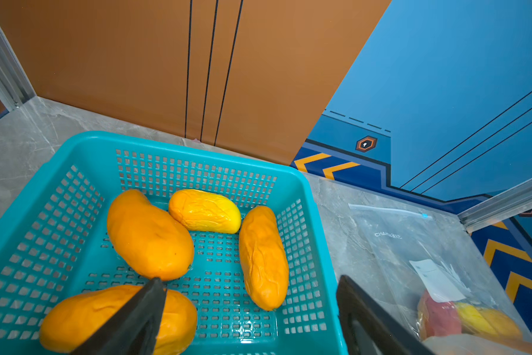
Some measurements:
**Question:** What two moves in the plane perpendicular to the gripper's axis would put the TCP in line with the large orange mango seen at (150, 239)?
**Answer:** Go 12.6 centimetres left and 9.2 centimetres down.

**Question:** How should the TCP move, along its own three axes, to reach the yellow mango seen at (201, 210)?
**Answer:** Go 7.7 centimetres left, 9.6 centimetres down and 18.7 centimetres forward.

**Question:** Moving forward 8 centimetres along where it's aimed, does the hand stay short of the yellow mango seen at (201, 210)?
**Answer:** yes

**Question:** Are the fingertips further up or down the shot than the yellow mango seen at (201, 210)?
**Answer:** The fingertips are further down in the shot.

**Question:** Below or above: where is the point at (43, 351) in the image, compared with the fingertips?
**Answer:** In the image, the point at (43, 351) is below the fingertips.

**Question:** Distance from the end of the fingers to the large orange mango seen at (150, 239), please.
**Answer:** Approximately 19.9 centimetres.

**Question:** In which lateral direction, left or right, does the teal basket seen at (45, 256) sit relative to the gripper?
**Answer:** Left, judging by the image.

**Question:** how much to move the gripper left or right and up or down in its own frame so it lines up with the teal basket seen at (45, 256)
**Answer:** The in-plane displacement from the gripper axis to the teal basket seen at (45, 256) amounts to 23.0 centimetres left and 8.9 centimetres down.

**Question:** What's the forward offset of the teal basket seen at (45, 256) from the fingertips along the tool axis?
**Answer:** 9.7 centimetres ahead.

